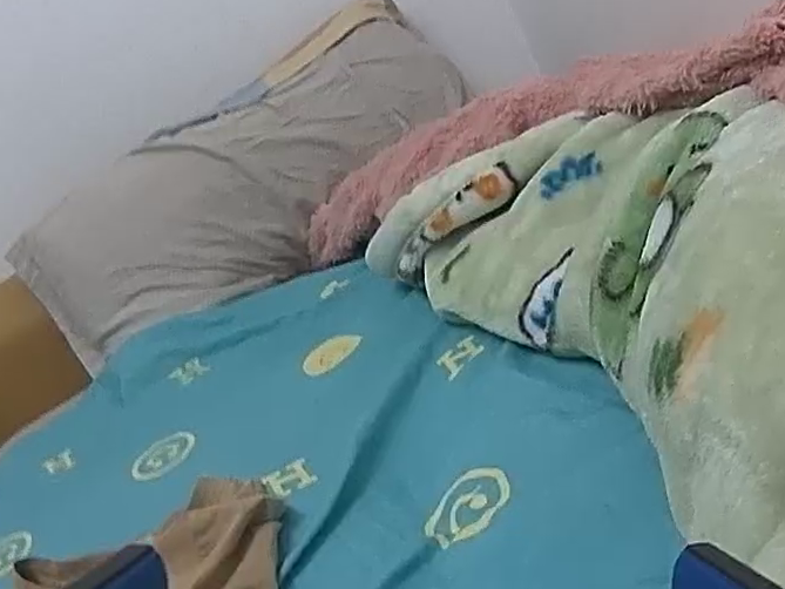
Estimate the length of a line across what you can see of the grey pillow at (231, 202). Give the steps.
Real size ≈ 69.4 cm
Opposite edges: (42, 303), (460, 80)
Size in the image = sqrt((460 - 42)^2 + (303 - 80)^2) = 474 px
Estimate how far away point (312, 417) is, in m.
0.79
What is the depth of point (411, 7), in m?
1.36
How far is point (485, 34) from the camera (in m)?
1.40
